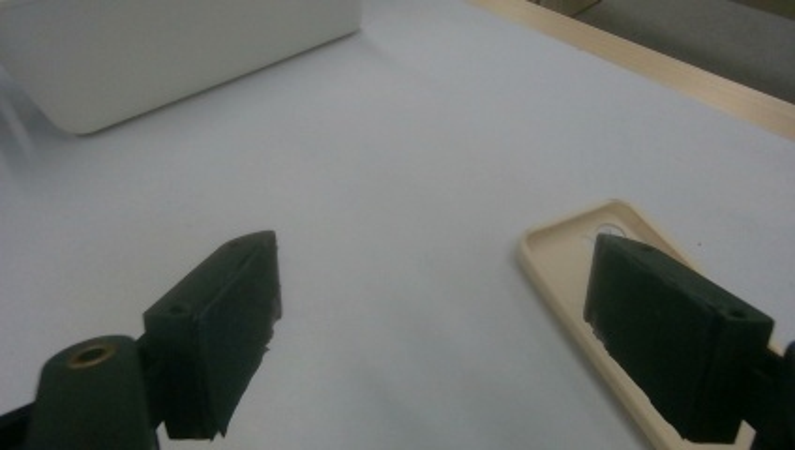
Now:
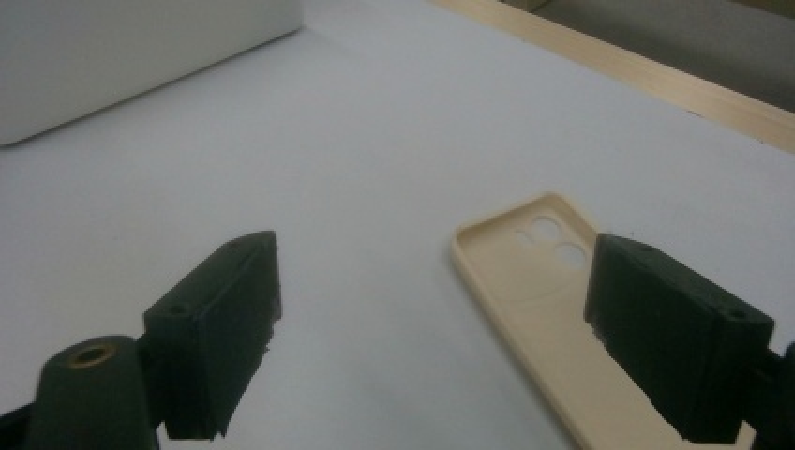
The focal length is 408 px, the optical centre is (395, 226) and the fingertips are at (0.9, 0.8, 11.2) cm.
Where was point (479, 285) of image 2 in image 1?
[550, 288]
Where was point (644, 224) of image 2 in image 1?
[710, 233]
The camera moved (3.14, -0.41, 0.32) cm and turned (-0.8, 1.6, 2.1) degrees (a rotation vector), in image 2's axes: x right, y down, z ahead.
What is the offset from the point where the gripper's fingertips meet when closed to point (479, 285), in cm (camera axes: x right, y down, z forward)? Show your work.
Same point in image 1: (550, 288)
Lens distortion: small
Without the rotation = (550, 288) rotated by (0.8, -1.6, -2.1) degrees = (539, 276)
Parallax in x = 539 - 479 = 60 px
Pixels from centre = 539 - 395 = 144 px
Depth = (focal length * move right - pixels from centre * move ahead) / parallax = (408 * 3.14 - 144 * 0.32) / 60 = (1281.12 - 46.08) / 60 = 1235.04 / 60 = 20.6 cm
Right of the camera = (x - centre x) * depth / focal length = (479 - 395) * 20.6 / 408 = 4.2 cm
Down from the camera = (y - centre y) * depth / focal length = (285 - 226) * 20.6 / 408 = 3.0 cm
Offset = (right, down, depth) - fingertips = (4.2, 3.0, 20.6) - (0.9, 0.8, 11.2) = (3.3, 2.2, 9.4) cm
Is that point where the fingertips would close? no
